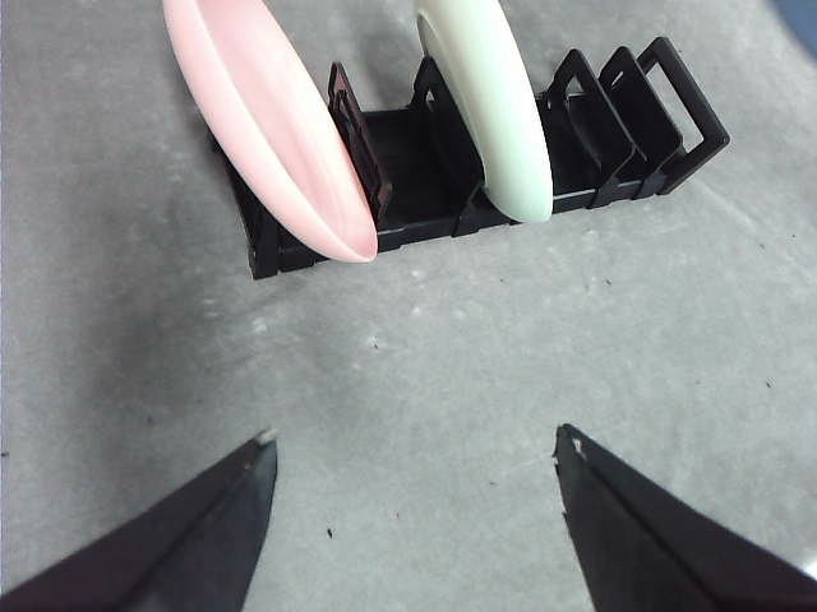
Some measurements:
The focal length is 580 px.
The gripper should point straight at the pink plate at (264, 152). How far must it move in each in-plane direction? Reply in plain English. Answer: Lining up the fingers on the pink plate means moving them 70mm left and 45mm up.
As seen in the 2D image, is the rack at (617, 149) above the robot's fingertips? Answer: Yes.
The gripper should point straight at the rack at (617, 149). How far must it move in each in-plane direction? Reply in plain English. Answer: Lining up the fingers on the rack means moving them 159mm right and 26mm up.
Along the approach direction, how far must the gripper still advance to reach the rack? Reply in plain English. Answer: The approach depth from the fingertips to the rack is about 378mm.
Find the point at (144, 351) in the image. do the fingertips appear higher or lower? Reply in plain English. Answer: In the image, the fingertips appear lower than the point at (144, 351).
